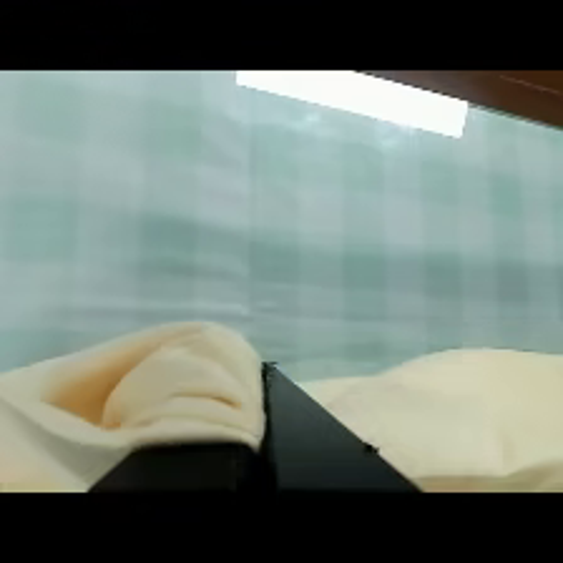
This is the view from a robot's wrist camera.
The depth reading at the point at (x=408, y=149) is 504 mm.
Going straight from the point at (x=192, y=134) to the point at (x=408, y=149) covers 190 mm.
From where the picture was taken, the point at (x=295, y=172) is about 454 mm away.
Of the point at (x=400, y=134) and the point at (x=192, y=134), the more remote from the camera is the point at (x=400, y=134).
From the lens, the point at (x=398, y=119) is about 506 mm away.
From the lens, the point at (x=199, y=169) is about 418 mm away.
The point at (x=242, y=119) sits 440 mm from the camera.
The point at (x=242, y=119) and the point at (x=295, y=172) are 55 mm apart.
